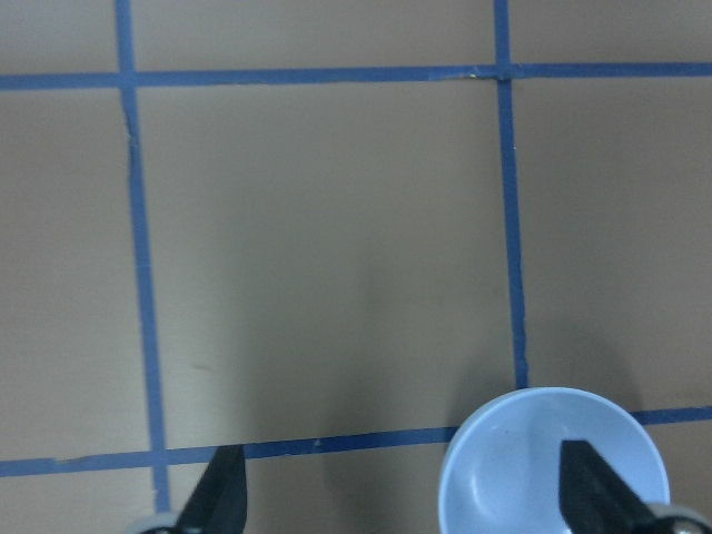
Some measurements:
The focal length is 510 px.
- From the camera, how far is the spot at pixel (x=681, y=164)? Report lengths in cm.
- 38.8 cm
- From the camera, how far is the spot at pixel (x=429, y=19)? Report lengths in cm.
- 37.7 cm
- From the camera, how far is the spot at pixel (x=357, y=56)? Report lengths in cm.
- 37.4 cm
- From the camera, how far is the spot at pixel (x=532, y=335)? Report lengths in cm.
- 38.4 cm
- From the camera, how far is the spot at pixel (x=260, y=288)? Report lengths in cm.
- 37.2 cm
